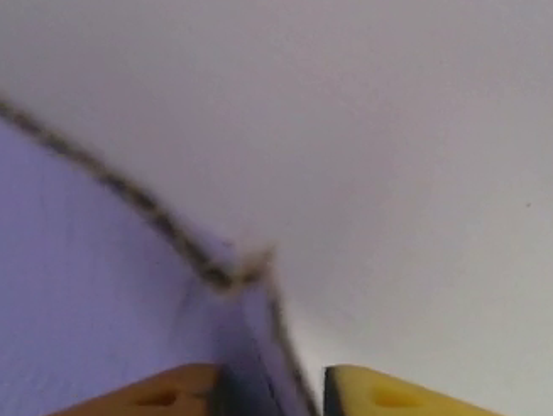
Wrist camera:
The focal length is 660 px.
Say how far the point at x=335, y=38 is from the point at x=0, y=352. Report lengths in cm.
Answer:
Around 14.2 cm.
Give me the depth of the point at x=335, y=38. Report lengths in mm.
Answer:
The point at x=335, y=38 sits about 198 mm away.
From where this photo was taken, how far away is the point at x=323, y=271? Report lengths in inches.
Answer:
It's roughly 7.9 in from the lens.
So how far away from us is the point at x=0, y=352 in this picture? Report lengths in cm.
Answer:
The camera is 20.9 cm from the point at x=0, y=352.
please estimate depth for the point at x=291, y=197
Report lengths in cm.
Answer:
20.1 cm from the camera.
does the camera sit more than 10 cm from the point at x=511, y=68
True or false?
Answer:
True
